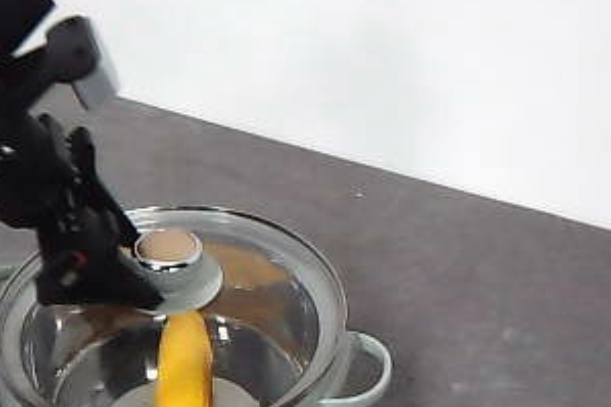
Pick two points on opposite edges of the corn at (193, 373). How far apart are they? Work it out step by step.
Actual span ≈ 3.9 cm
Endpoints: (158, 373), (213, 373)
Span in the image = 213 − 158 = 55 px
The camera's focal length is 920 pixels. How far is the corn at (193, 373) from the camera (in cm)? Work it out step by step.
Depth = focal length × actual span / span in the image = 920 × 3.9 / 55 = 65.2 cm
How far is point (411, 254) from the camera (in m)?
0.89
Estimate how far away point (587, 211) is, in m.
0.92
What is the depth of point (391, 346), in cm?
79.3
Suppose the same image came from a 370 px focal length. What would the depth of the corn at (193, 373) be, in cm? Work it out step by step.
Depth = focal length × actual span / span in the image = 370 × 3.9 / 55 = 26.2 cm
